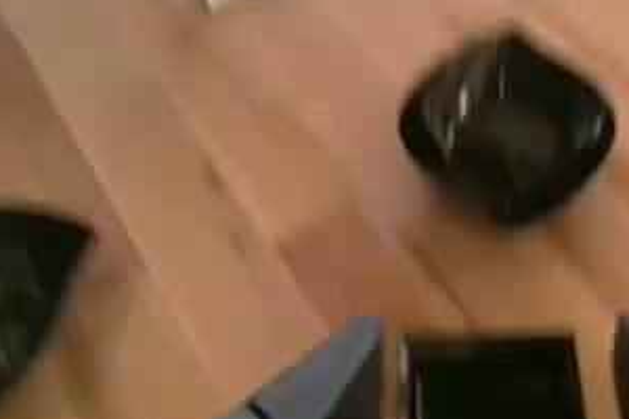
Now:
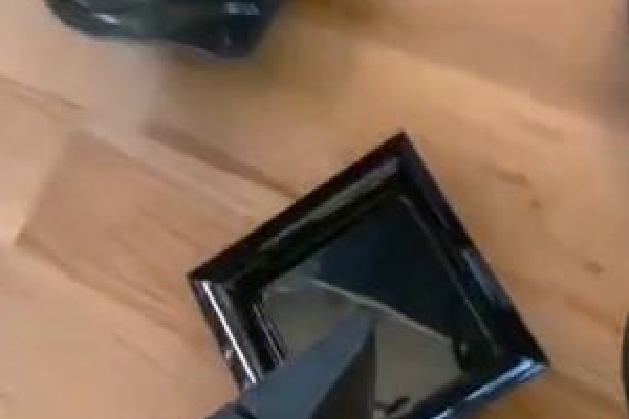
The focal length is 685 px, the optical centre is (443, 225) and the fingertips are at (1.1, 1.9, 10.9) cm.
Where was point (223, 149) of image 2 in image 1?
[443, 273]
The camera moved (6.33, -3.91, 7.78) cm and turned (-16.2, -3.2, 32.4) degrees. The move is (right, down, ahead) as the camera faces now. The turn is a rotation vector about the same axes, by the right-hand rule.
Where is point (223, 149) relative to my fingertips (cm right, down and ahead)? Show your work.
In image 1: (443, 273)
Lens distortion: small
Without the rotation = (443, 273) rotated by (16.2, 3.2, -32.4) degrees = (452, 69)
Shift in x = 452 - 223 = 229 px
Pixels from centre = 452 - 443 = 9 px
Depth = (focal length * move right - pixels from centre * move ahead) / shift = (685 * 6.33 - 9 * 7.78) / 229 = (4336.05 - 70.02) / 229 = 4266.03 / 229 = 18.6 cm
Right of the camera = (x - centre x) * depth / focal length = (223 - 443) * 18.6 / 685 = -6.0 cm
Down from the camera = (y - centre y) * depth / focal length = (149 - 225) * 18.6 / 685 = -2.1 cm
Offset = (right, down, depth) - fingertips = (-6.0, -2.1, 18.6) - (1.1, 1.9, 10.9) = (-7.1, -4.0, 7.7) cm
Between the fingers? no
